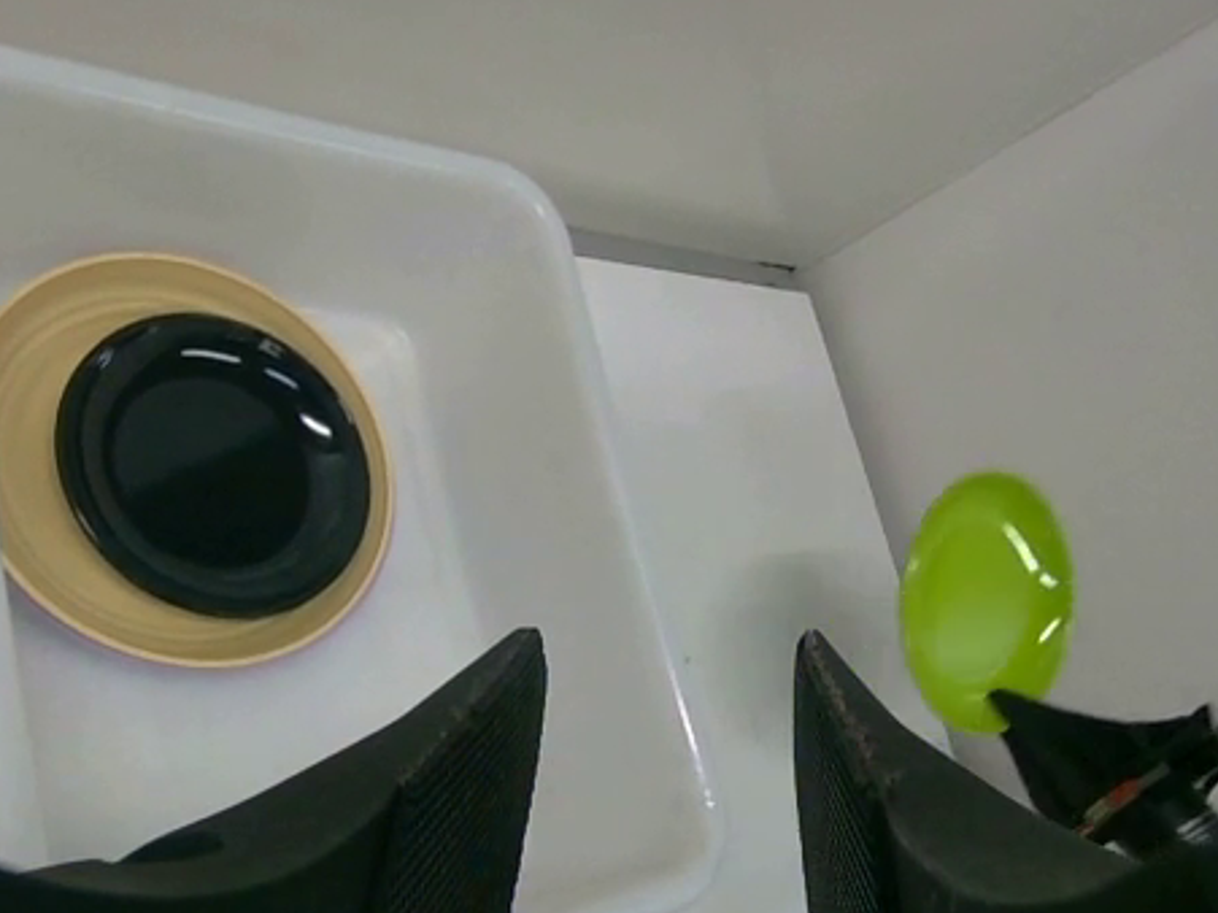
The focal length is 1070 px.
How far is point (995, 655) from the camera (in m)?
0.636
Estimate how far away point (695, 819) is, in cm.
51.9
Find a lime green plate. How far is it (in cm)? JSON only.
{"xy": [987, 582], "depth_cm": 64.1}
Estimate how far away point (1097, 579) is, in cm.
84.1
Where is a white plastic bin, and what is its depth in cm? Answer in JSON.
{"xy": [625, 652], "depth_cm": 54.6}
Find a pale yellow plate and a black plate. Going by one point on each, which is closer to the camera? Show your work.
Pale yellow plate: pixel (20, 530), depth: about 42.8 cm
Black plate: pixel (212, 463), depth: about 49.4 cm
Compare the depths: 42.8 < 49.4
Answer: pale yellow plate
